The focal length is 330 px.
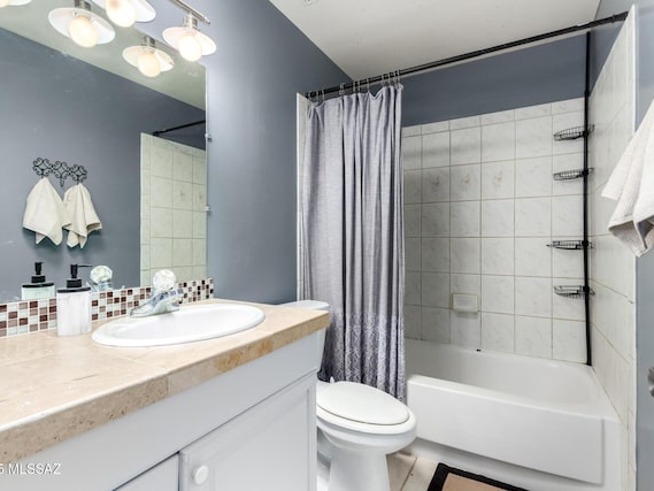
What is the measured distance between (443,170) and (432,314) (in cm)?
105

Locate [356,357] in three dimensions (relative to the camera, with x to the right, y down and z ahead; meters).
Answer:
(0.16, 0.60, 1.76)

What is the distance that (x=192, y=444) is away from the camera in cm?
66

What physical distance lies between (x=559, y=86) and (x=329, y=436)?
2.38 metres

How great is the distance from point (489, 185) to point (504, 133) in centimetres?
35

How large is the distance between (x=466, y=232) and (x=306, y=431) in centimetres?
178

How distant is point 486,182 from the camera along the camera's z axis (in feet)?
7.28

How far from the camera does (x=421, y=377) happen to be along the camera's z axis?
5.78 feet

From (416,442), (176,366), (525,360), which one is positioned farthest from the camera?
(525,360)

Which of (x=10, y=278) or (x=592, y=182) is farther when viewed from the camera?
(x=592, y=182)

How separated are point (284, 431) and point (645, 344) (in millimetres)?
1189

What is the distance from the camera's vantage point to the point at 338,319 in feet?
5.90

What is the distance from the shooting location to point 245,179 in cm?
156

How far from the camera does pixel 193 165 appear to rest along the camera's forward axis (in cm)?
133

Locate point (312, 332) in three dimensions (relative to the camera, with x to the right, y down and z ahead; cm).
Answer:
(-5, 27, 102)

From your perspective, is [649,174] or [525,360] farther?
[525,360]

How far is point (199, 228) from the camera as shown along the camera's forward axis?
1346 mm

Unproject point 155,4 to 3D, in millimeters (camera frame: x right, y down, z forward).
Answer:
(-628, -885, 1204)

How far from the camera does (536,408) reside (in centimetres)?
145

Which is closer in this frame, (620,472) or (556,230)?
(620,472)

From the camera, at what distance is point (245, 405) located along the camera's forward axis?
0.78 meters

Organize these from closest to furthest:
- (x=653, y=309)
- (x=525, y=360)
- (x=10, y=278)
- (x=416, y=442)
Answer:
1. (x=10, y=278)
2. (x=653, y=309)
3. (x=416, y=442)
4. (x=525, y=360)

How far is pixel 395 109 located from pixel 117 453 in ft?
5.53
